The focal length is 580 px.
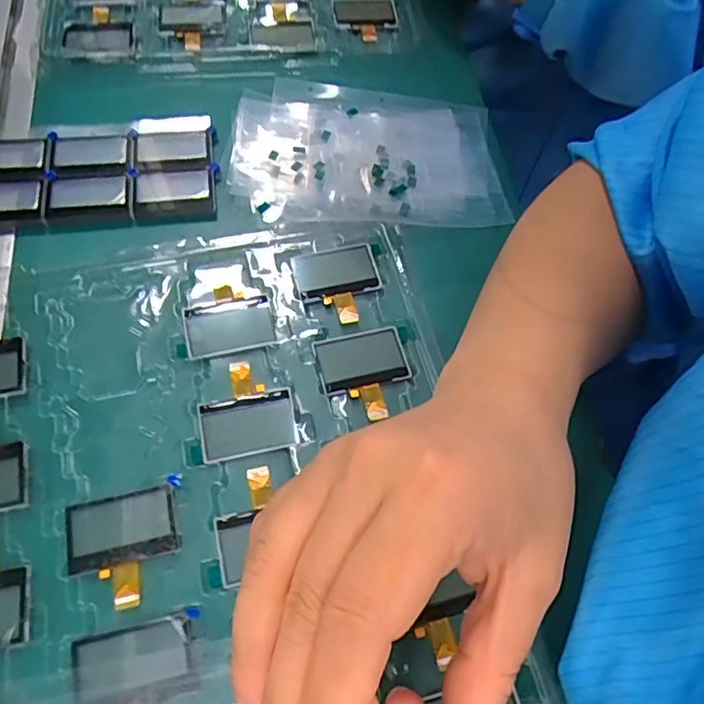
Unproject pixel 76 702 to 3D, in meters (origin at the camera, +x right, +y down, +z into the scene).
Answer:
(-0.107, 0.137, 0.224)

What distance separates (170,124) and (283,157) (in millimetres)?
75

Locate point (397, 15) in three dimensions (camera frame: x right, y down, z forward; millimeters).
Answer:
(34, -247, 422)

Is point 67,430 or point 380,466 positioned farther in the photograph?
point 67,430

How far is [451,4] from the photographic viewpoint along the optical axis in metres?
0.45

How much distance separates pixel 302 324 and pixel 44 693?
0.19 metres

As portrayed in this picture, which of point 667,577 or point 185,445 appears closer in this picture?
point 667,577

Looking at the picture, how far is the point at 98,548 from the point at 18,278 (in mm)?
152

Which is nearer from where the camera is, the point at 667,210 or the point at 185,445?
the point at 667,210

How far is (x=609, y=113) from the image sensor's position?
1.452 ft

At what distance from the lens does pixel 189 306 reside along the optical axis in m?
0.31

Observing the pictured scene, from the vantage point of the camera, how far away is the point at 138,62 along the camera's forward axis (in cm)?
38.6

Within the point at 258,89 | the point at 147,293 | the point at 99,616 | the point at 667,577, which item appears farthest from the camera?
the point at 258,89

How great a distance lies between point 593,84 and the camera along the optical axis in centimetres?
41.2

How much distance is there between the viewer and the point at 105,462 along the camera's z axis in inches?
10.63

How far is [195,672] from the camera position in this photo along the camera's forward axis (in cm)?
23.1

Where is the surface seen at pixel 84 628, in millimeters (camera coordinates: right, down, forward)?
(-110, 113, 236)

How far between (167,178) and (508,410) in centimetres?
25.6

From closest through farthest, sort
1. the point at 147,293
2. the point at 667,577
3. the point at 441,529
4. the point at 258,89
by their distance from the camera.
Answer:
1. the point at 441,529
2. the point at 667,577
3. the point at 147,293
4. the point at 258,89

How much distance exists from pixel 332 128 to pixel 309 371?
17.0 centimetres

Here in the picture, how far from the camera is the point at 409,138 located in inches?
14.58

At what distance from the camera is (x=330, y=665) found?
0.427ft

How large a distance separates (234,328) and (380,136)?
0.17 m
